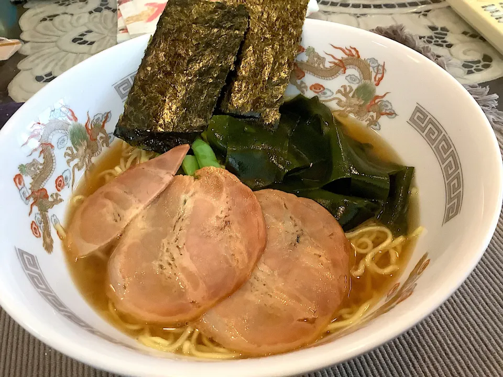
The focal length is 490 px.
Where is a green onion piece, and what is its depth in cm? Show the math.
Location: (204, 154)
Opposite edges: (194, 141), (215, 167)
Apparent size = √((215 - 194)² + (167 - 141)²) = 33 px
True size ≈ 1.5 cm
Distance from the camera = focal length × true size / apparent size = 490 × 1.5 / 33 = 22.3 cm
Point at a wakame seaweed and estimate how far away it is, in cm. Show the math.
Location: (314, 164)
Opposite edges: (210, 120), (407, 202)
Apparent size = √((407 - 210)² + (202 - 120)²) = 213 px
True size ≈ 9.5 cm
Distance from the camera = focal length × true size / apparent size = 490 × 9.5 / 213 = 21.9 cm
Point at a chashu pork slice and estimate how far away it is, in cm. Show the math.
Location: (285, 280)
Opposite edges: (246, 353), (325, 210)
Apparent size = √((325 - 246)² + (353 - 210)²) = 163 px
True size ≈ 5.9 cm
Distance from the camera = focal length × true size / apparent size = 490 × 5.9 / 163 = 17.7 cm
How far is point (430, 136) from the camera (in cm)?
20.1
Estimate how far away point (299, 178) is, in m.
0.221
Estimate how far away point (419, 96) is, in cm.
20.7
